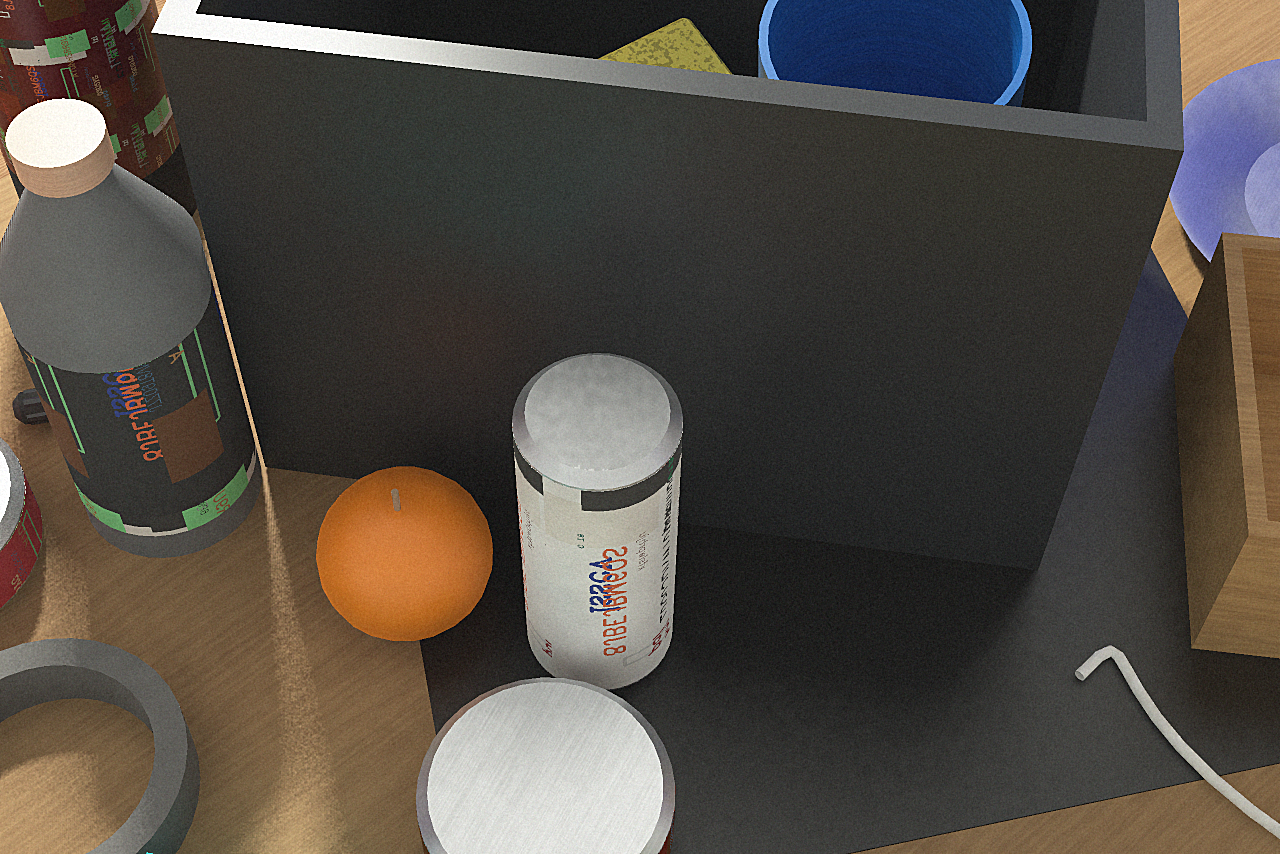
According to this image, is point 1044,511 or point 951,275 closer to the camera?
point 951,275

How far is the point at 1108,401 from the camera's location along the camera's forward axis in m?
0.74

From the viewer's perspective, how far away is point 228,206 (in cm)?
59.3

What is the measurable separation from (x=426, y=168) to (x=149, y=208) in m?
0.10

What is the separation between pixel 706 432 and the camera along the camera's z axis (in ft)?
2.14

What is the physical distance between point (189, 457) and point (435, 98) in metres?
0.18

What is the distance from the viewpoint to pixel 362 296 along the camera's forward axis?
0.62 m

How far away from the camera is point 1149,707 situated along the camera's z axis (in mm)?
650

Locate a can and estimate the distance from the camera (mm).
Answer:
(598, 516), 562 mm

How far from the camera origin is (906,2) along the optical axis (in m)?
0.63

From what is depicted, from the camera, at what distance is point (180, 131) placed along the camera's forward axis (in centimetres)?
56.9

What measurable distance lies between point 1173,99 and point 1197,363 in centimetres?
20.6

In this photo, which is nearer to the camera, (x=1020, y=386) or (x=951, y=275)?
(x=951, y=275)

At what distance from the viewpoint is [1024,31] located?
23.09 inches

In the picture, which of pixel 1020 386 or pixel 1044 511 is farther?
pixel 1044 511

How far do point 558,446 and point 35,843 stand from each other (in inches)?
9.24

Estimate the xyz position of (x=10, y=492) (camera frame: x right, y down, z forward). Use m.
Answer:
(-0.229, 0.024, 0.663)

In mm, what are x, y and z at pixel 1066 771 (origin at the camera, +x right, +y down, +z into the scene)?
(149, 121, 639)
